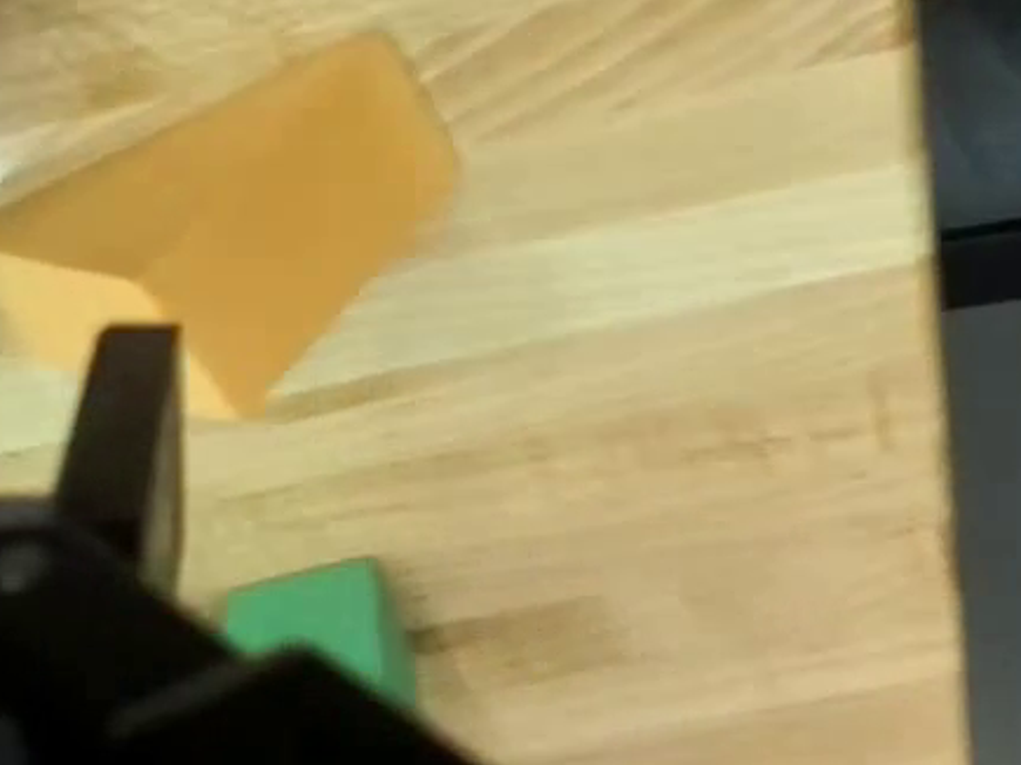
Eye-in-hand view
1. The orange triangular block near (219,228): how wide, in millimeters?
54 mm
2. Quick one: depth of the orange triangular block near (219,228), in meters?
0.313 m
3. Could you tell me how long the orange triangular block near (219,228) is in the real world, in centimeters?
9.6 cm
